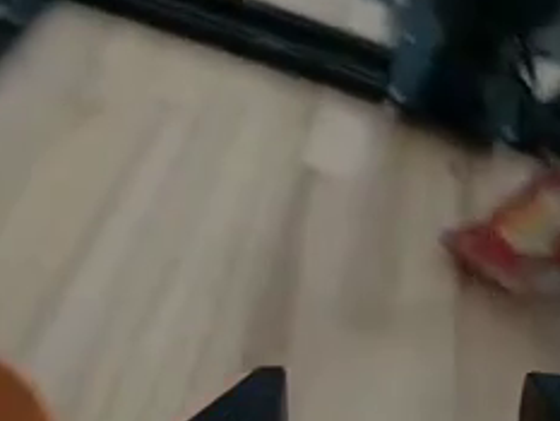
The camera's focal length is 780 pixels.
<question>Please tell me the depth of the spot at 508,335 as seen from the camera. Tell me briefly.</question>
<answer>Maybe 545 mm.</answer>
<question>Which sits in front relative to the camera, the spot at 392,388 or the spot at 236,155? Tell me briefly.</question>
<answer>The spot at 392,388 is closest.</answer>
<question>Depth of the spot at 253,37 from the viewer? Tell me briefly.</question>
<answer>Roughly 716 mm.</answer>
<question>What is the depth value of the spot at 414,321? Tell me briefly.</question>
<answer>Close to 535 mm.</answer>
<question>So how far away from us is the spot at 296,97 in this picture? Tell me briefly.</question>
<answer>Estimated at 691 mm.</answer>
